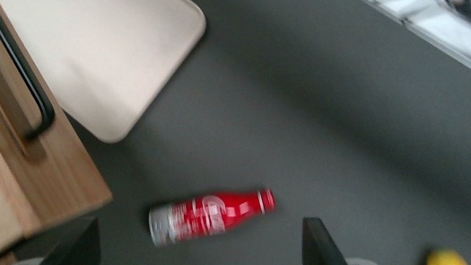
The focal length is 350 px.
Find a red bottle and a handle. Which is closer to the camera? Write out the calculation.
Red bottle: pixel (210, 214), depth ≈ 50.3 cm
Handle: pixel (19, 58), depth ≈ 28.4 cm
Compare the depths: 28.4 < 50.3
Closer to the camera: handle
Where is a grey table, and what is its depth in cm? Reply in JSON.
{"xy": [332, 124], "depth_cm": 53.4}
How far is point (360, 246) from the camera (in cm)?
52.3
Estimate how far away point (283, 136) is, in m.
0.54
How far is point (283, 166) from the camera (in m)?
0.54
